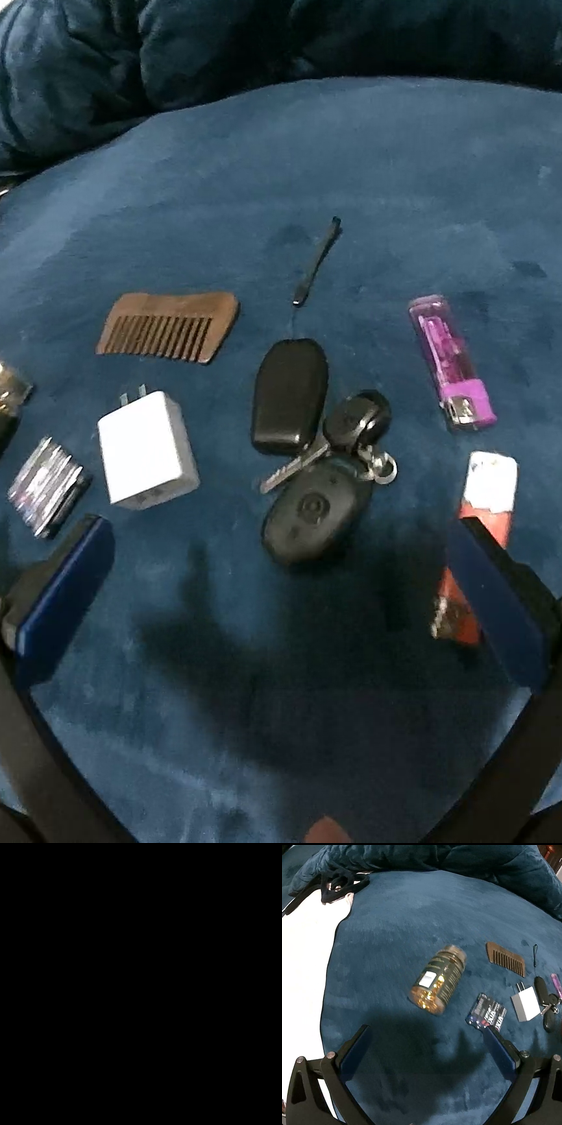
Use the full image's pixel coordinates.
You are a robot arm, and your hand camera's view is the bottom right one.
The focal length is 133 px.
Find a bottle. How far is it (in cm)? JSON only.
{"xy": [438, 979], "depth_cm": 14.1}
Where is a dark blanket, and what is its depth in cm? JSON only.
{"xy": [430, 920], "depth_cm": 23.2}
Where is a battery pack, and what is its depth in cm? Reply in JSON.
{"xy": [486, 1012], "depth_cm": 16.7}
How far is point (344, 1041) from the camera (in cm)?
13.8
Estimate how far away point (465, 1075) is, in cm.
13.8
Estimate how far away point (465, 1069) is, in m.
0.142
